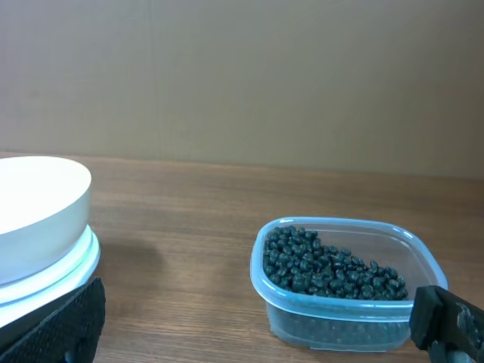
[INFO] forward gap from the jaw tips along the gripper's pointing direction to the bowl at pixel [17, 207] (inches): 9.9
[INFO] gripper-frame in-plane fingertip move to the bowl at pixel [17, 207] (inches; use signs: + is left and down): [11.2, 4.3]
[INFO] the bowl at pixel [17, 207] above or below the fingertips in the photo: above
